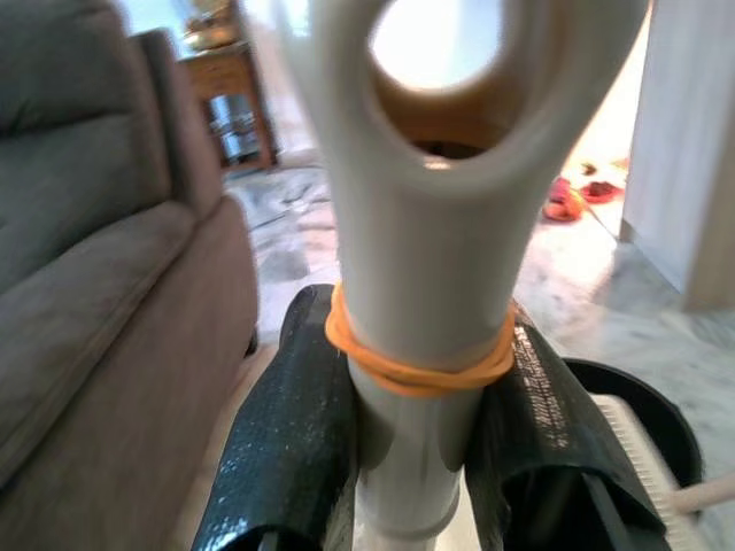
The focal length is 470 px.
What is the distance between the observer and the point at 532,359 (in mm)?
78

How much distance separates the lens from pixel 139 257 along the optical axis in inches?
32.82

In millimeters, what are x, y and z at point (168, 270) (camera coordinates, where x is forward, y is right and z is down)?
(897, -387, -7)

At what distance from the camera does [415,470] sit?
0.075 m

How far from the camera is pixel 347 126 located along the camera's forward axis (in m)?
0.061

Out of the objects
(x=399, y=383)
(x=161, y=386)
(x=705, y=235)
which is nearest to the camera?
(x=399, y=383)

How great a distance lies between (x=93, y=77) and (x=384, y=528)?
1016 mm

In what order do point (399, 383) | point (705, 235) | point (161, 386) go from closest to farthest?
1. point (399, 383)
2. point (161, 386)
3. point (705, 235)

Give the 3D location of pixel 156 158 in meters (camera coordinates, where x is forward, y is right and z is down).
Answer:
(0.952, -0.434, -0.234)

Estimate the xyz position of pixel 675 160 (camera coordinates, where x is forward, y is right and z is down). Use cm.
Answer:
(118.9, 77.6, -29.0)

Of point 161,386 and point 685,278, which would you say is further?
point 685,278

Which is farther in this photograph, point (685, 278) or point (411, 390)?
point (685, 278)

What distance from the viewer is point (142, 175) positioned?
0.925 metres

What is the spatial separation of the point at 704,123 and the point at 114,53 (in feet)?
4.090

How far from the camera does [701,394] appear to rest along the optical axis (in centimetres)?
100.2

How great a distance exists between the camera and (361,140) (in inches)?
2.42

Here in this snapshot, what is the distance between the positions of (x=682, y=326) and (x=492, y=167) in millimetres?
1384

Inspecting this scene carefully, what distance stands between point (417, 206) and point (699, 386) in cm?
122.1

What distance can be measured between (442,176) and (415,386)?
2.8 cm

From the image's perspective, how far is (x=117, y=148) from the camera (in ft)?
2.933

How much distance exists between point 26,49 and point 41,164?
19.5 centimetres

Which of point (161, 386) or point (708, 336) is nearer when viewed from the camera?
point (161, 386)

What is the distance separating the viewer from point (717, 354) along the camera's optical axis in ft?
3.598
